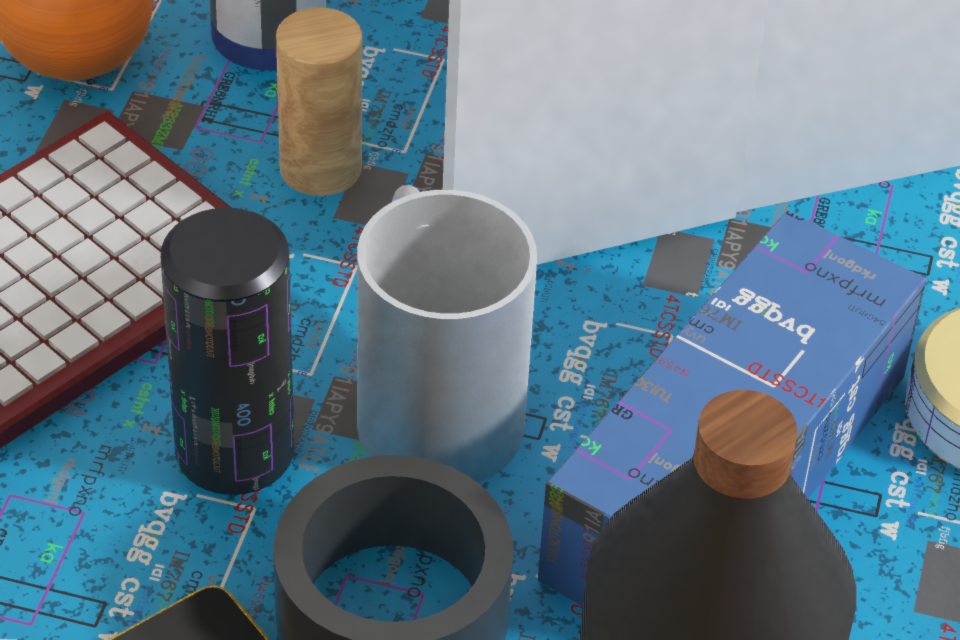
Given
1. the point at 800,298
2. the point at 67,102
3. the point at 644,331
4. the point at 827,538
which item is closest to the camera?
the point at 827,538

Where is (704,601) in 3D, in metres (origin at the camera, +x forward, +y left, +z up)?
(0.825, -0.070, -0.087)

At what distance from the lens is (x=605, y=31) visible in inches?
46.44

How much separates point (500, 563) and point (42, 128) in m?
0.38

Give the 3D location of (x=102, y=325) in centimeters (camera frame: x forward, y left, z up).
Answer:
(122.2, 17.3, -0.3)

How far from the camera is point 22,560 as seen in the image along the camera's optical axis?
45.29 inches

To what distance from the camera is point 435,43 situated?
138.7 centimetres

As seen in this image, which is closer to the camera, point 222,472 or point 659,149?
point 222,472

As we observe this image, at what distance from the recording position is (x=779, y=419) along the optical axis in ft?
2.65

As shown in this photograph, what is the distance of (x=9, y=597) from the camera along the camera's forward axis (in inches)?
44.75

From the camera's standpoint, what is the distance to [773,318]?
116.9 centimetres

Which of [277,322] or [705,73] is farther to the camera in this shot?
[705,73]

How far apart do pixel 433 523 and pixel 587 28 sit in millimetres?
228

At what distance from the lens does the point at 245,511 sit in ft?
3.85

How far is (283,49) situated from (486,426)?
216 millimetres

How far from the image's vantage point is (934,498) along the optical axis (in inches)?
46.92

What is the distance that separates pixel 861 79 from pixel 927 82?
38 millimetres
